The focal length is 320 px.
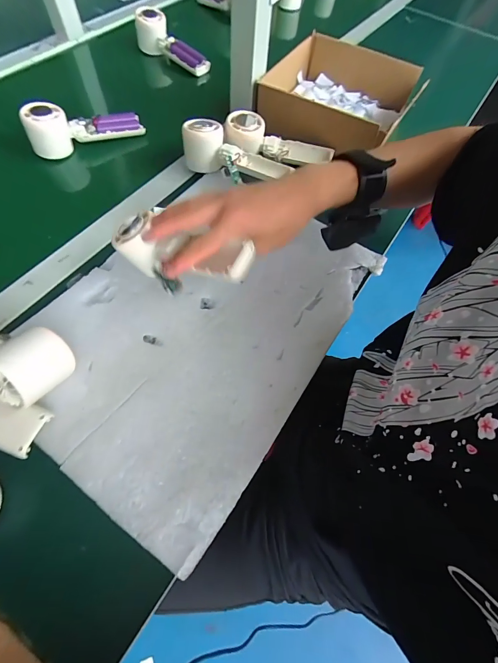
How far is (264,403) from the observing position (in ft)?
1.054

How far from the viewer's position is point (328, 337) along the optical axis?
352 millimetres

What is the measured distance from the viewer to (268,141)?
467 millimetres

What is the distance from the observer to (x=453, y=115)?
1.149 m

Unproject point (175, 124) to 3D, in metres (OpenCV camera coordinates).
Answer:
(-0.170, -0.478, 0.722)

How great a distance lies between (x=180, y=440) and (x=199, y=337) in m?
0.108

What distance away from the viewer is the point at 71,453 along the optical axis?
0.941 ft

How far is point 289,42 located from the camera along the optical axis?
34.24 inches

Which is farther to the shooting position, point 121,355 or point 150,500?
point 121,355

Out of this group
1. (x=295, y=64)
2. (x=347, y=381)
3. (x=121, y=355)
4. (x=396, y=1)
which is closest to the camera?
(x=121, y=355)

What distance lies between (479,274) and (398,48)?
92.5 centimetres

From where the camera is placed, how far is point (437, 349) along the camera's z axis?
0.264 metres

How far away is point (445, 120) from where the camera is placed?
115.2cm

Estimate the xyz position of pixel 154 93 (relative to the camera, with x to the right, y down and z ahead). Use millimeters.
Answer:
(-204, -513, 673)

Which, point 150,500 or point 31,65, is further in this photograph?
point 31,65

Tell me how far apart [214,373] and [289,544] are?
0.836 ft

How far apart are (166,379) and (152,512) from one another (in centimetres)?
11.7

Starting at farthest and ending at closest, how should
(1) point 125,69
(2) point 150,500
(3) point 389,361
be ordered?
(1) point 125,69 → (3) point 389,361 → (2) point 150,500

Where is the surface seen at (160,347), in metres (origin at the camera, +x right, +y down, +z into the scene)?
(-0.096, 0.017, 0.343)

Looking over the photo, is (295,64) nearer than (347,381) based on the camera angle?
No

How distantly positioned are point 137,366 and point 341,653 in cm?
96.7

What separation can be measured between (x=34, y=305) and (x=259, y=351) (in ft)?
0.851

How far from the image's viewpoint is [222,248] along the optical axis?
0.955 feet
